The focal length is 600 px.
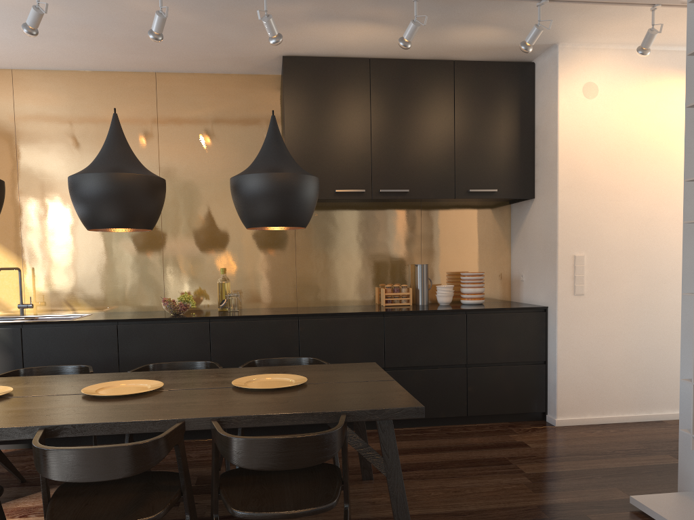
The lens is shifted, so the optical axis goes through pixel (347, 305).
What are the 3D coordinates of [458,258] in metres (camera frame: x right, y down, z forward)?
(0.96, -0.40, 5.17)

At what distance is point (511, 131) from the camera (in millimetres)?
4672

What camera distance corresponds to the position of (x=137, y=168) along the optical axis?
2.60m

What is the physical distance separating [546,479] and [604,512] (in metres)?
0.47

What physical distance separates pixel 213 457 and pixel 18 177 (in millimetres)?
3569

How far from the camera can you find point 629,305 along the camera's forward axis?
450 cm

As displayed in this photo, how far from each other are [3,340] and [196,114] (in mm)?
2228

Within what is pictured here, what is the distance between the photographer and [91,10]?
3.60 m

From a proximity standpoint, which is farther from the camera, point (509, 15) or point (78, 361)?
point (78, 361)

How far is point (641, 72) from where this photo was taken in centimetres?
439

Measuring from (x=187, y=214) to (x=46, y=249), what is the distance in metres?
1.13

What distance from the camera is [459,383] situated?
178 inches

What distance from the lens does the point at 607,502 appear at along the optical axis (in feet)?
10.1

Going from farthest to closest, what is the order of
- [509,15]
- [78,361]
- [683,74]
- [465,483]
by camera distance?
[683,74] → [78,361] → [509,15] → [465,483]

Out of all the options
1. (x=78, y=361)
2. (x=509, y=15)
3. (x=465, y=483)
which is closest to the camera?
(x=465, y=483)

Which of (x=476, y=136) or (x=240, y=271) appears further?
(x=240, y=271)

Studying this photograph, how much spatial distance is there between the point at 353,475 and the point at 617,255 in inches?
102

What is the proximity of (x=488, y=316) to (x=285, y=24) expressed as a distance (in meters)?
2.48

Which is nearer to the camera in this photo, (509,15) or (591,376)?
(509,15)

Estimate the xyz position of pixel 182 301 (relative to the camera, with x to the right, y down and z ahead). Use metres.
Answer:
(-1.21, -0.02, 4.40)

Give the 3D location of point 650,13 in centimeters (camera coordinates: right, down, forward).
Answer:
(192, -185, 380)

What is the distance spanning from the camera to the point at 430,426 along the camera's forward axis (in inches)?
179

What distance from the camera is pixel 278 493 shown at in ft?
7.30
